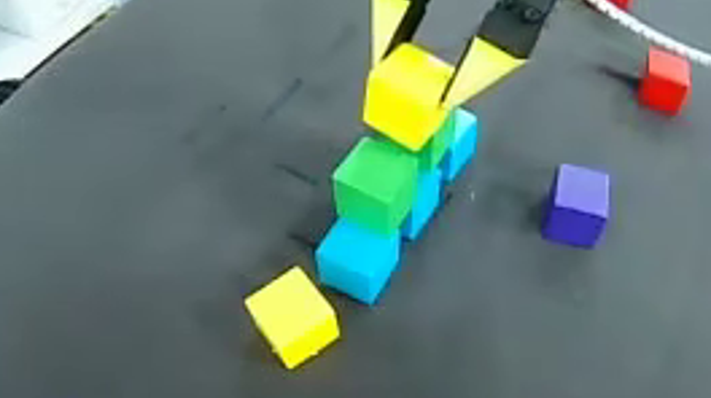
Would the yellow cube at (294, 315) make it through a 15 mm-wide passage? No.
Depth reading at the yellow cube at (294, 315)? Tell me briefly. It's 249 mm away.
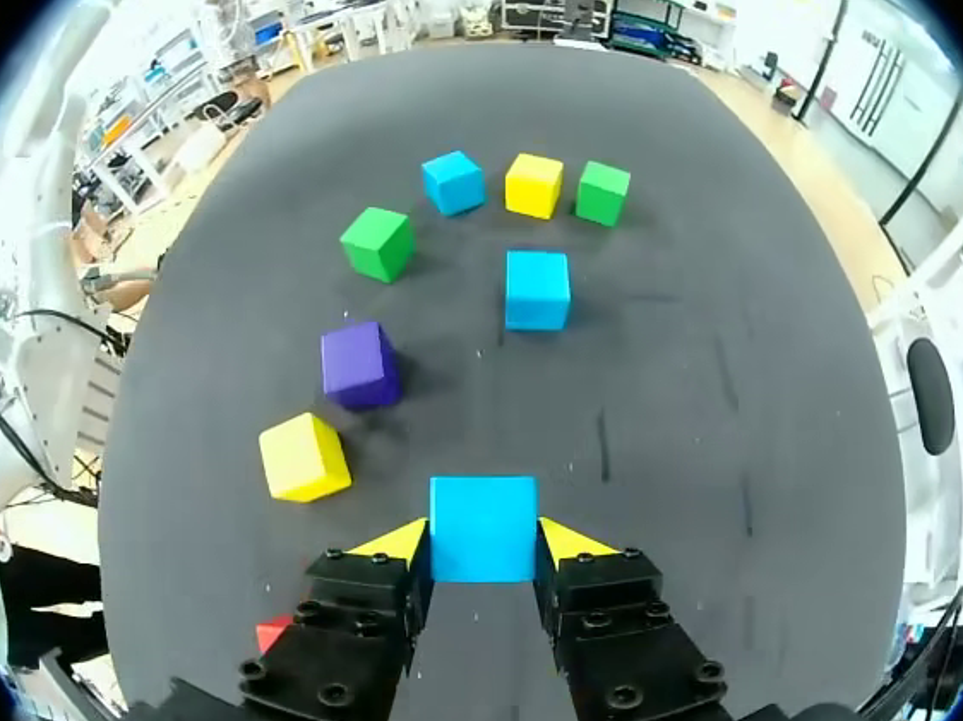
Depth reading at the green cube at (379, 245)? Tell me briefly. It's 175 mm away.
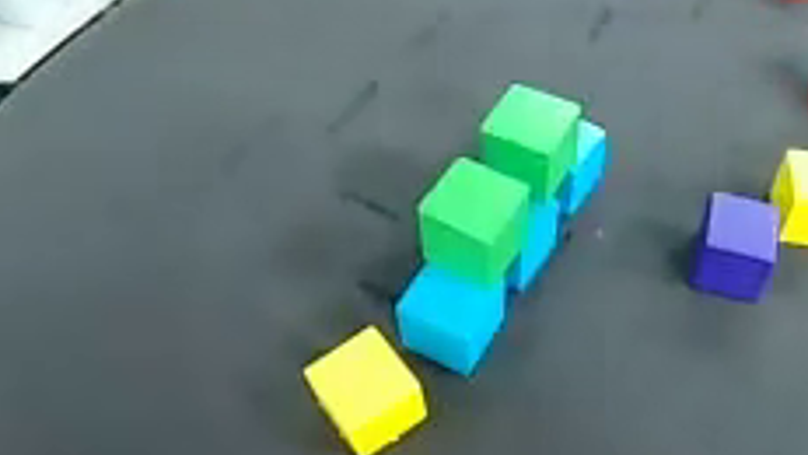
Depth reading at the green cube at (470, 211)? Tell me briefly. It's 252 mm away.
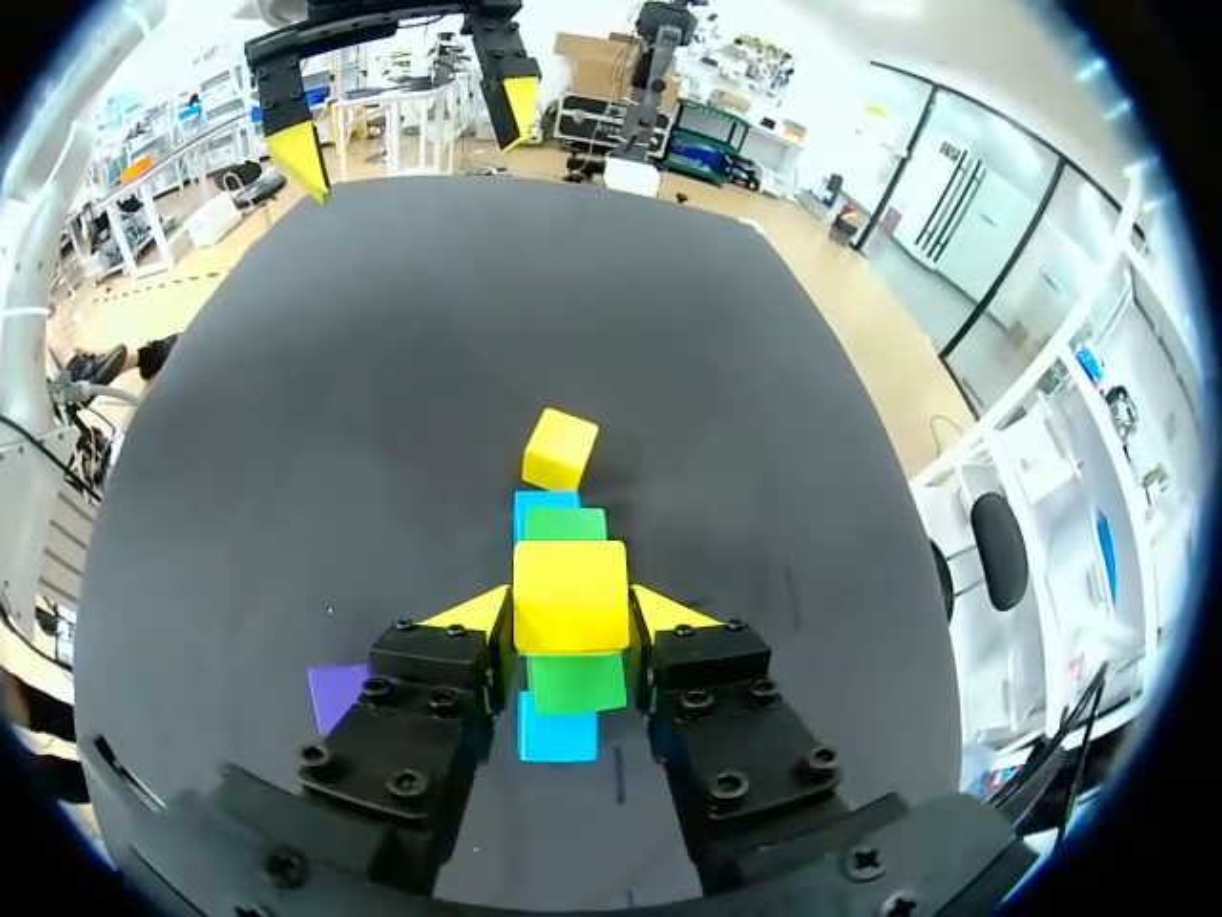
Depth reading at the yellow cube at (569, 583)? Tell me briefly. It's 101 mm away.
